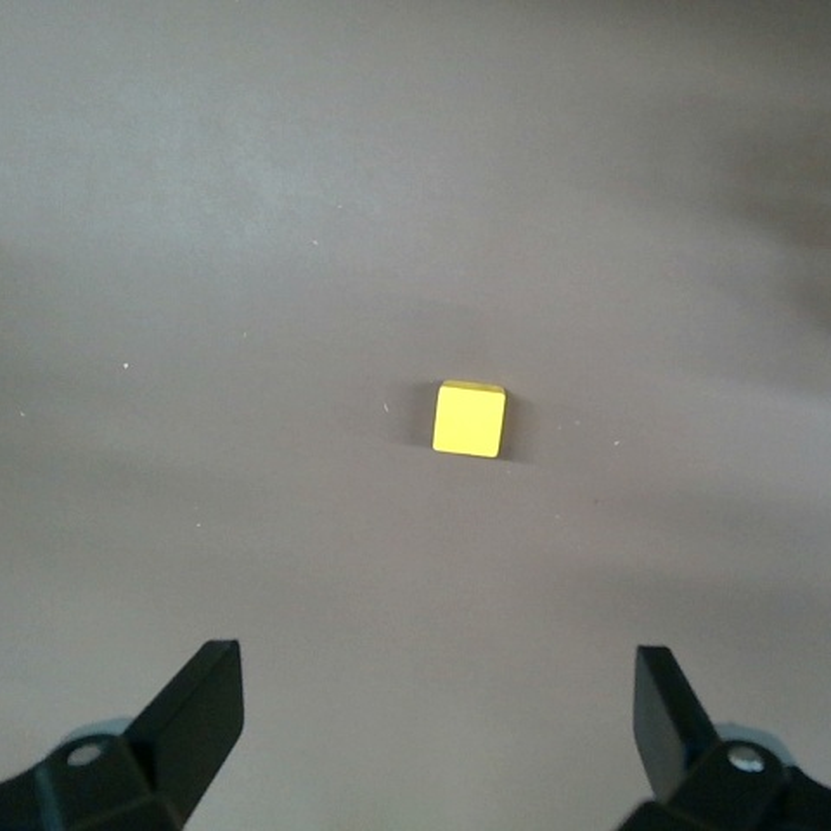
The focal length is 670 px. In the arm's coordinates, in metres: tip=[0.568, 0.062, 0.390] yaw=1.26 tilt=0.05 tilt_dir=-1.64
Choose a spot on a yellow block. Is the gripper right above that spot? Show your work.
Yellow block: at (471, 407)
Where the gripper would land: (491, 438)
Gap right in the image ≈ -0.015 m
Gap up in the image ≈ 0.024 m
Image right, in the arm's axes = (cos(yaw), sin(yaw)) = (cos(1.26), sin(1.26)) = (0.306, 0.952)
Image up, in the arm's axes = (-sin(yaw), cos(yaw)) = (-0.952, 0.306)
Move = gap right * image right + gap up * image up = -0.015 * (0.306, 0.952) + 0.024 * (-0.952, 0.306) = (-0.027, -0.007) m
New position = tip + move = (0.568, 0.062) + (-0.027, -0.007) = (0.541, 0.055) m
Length of the move = sqrt((-0.027)^2 + (-0.007)^2) = 0.028 m
Lined up (within 0.02 m)? 0.028 >= 0.02, so no
